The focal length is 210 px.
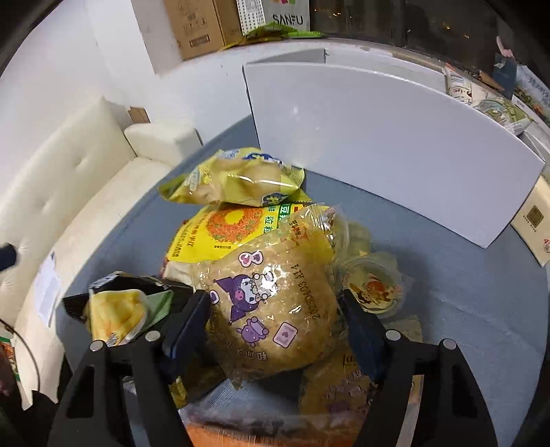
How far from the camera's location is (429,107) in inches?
3.69

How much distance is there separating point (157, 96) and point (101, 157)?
1.592ft

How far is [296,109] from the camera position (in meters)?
0.166

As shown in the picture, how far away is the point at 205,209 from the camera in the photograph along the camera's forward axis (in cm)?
18.4

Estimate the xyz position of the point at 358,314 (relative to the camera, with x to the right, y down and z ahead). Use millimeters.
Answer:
(37, 33, 81)

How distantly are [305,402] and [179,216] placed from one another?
20.3 centimetres

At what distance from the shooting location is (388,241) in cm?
15.8

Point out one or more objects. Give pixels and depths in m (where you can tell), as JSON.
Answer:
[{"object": "grey bench", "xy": [464, 292]}, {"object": "plump clear bag", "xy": [272, 330]}, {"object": "smooth white box", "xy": [378, 138], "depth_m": 0.142}, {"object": "round clear-lidded cup", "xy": [375, 289]}]

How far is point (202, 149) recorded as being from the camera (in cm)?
28.7

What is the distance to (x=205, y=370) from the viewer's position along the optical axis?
116mm

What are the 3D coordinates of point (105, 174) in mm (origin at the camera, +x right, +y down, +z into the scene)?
(-887, -342, 838)

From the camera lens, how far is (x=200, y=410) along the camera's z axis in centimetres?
10.4

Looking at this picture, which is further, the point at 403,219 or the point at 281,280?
the point at 403,219

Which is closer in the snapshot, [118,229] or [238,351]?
[238,351]

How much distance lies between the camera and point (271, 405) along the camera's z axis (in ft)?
0.342

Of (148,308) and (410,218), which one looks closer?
(148,308)

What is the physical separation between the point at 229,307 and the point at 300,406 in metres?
0.076

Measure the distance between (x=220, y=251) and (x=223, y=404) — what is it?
11.1 centimetres
